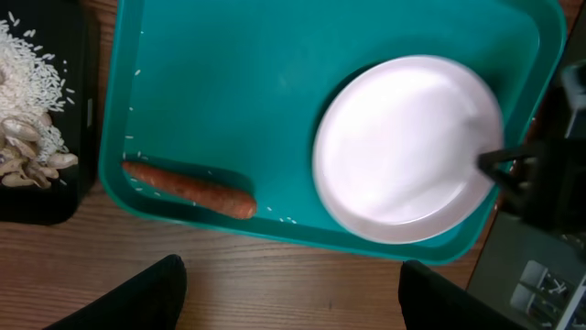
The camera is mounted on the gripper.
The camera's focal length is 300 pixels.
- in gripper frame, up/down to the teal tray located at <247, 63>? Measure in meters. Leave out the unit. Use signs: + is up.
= 0.037
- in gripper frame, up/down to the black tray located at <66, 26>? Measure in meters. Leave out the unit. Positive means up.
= 0.069
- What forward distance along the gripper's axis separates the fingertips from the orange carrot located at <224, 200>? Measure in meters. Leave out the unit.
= 0.162
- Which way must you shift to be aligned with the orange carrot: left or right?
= left
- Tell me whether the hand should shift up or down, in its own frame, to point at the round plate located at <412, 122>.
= down
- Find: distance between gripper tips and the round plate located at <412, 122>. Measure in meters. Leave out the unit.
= 0.255
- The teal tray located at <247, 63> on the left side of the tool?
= yes
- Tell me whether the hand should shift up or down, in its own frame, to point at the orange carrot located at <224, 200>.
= down
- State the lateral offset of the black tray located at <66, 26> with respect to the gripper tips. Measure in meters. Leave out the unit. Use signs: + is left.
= 0.183
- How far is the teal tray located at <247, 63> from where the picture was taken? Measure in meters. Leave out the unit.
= 0.268
